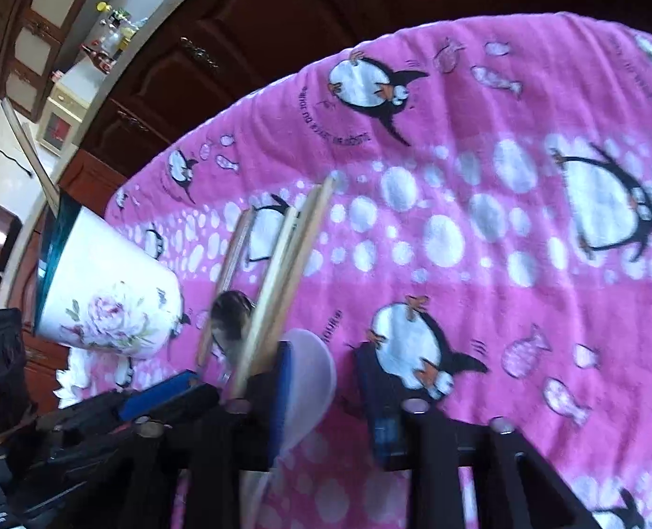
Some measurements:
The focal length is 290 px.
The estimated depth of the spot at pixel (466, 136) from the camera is 117 mm.
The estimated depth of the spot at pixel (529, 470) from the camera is 46 mm.
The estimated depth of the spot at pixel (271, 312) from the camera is 148 mm.
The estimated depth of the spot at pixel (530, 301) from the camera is 93 mm.
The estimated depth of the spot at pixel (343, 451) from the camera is 105 mm.
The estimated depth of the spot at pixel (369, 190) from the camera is 153 mm.
